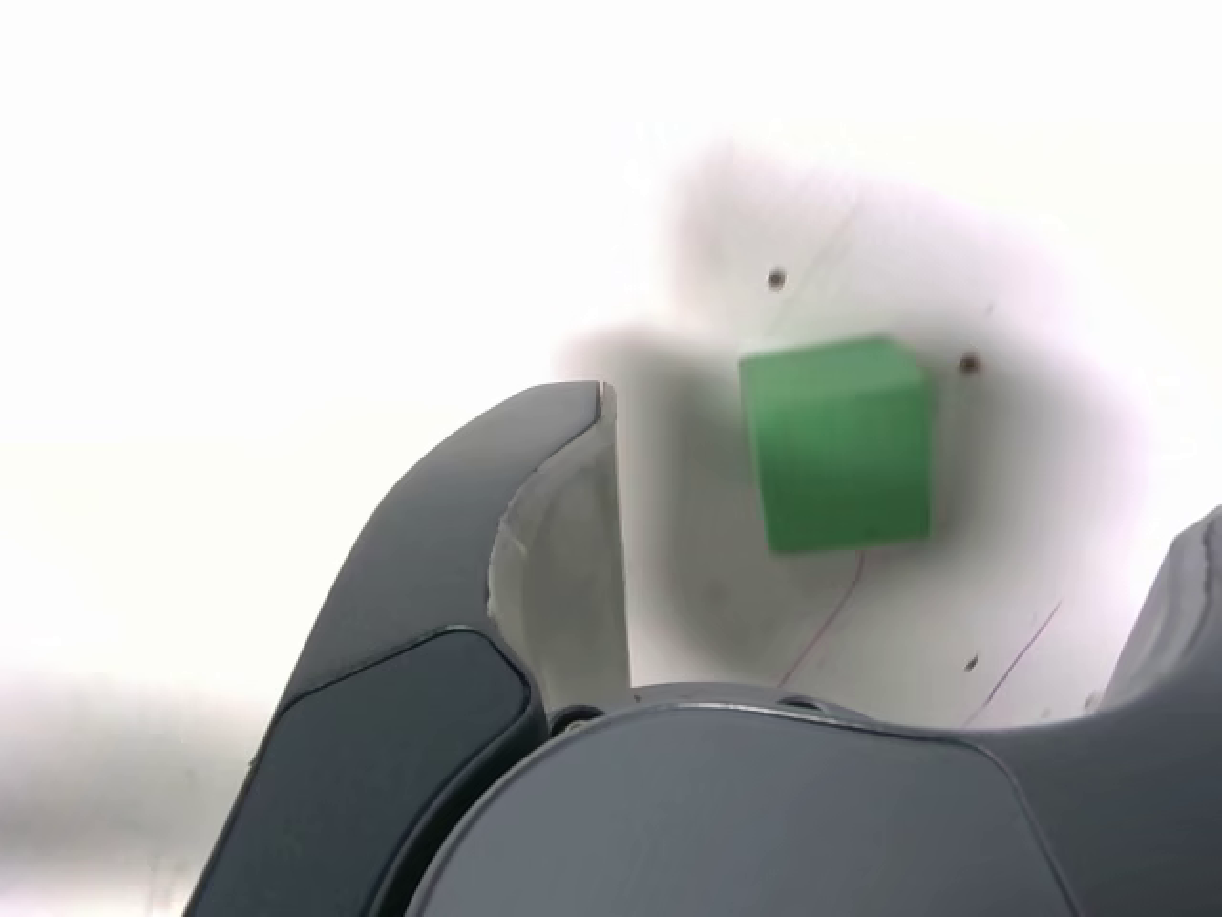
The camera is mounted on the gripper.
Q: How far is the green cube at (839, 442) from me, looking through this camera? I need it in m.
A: 0.177 m.
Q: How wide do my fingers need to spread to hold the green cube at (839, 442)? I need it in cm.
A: 4.2 cm.
